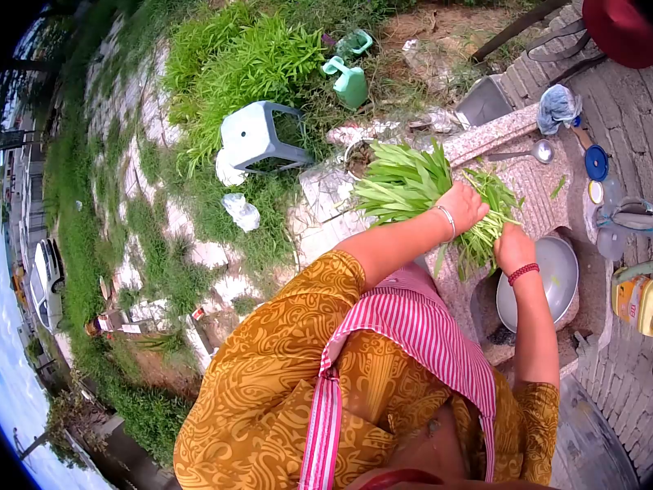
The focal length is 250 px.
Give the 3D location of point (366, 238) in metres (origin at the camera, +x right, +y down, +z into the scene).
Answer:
(0.051, -0.009, 0.317)

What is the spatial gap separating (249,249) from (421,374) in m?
1.481

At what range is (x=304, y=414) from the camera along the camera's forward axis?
141 millimetres

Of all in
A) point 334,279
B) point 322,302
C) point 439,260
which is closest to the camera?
point 322,302

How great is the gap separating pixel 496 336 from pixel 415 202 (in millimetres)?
561

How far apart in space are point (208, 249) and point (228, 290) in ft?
1.080

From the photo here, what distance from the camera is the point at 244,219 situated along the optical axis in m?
1.432

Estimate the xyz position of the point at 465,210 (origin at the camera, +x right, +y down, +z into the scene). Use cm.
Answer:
(24.3, -6.2, 38.6)

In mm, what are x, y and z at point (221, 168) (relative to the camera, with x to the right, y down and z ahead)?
(-648, -470, 1395)

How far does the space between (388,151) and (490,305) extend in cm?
55.9

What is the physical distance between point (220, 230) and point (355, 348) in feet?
5.106

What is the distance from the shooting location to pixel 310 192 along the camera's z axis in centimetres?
132.2

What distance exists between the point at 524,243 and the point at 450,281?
0.182 metres

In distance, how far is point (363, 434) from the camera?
131 millimetres

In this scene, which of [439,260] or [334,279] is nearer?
[334,279]

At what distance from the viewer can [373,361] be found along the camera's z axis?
7.64 inches

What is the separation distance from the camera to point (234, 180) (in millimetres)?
1379

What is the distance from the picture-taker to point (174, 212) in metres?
1.766

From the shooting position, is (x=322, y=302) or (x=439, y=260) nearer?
(x=322, y=302)

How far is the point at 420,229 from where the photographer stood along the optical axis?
351 mm

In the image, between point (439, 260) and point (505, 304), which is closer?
point (439, 260)

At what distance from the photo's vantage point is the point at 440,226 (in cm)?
37.0

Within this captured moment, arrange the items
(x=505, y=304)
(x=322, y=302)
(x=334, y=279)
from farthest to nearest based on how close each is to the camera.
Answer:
(x=505, y=304) > (x=334, y=279) > (x=322, y=302)
